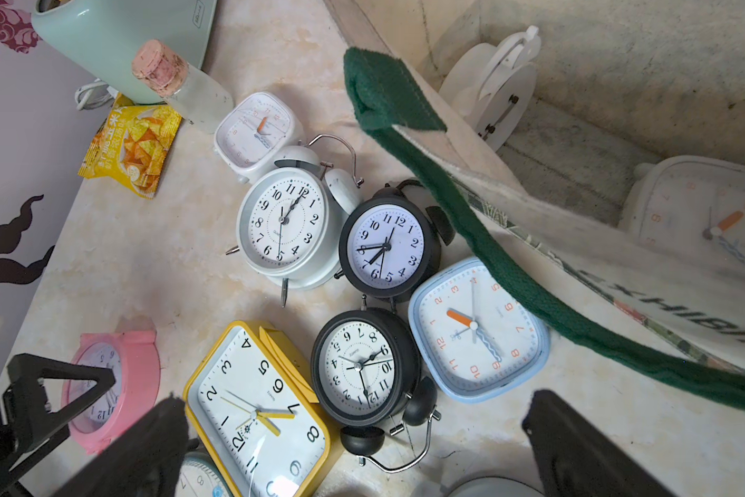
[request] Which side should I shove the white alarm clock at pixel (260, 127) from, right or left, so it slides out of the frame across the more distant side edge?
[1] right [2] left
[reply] 2
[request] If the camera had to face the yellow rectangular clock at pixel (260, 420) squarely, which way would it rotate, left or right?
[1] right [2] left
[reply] 2
